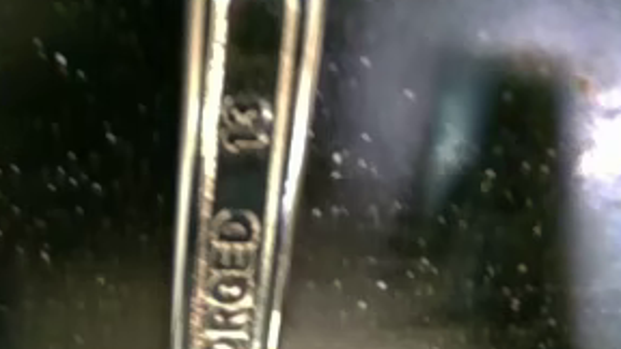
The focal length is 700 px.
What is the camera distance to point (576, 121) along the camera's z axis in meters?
0.08

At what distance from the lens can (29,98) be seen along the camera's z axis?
0.07m

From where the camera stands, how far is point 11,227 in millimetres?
75

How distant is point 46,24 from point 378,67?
0.110ft

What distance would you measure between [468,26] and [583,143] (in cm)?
1.8

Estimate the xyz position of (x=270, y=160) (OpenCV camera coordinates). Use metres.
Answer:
(-0.004, -0.001, 0.076)

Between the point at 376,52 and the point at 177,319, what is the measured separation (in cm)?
3.7

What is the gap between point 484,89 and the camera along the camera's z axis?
0.08 meters

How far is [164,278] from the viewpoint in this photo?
0.261 feet

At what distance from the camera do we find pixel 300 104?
0.243ft

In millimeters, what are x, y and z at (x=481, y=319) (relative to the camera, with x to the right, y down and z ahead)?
(20, 18, 86)

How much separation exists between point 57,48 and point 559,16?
50 mm

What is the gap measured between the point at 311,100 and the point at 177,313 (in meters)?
0.03

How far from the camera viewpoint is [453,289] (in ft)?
0.28

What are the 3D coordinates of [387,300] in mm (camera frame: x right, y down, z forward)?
(9, 15, 84)

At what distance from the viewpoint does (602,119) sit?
0.258 feet

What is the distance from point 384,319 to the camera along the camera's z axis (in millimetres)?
85
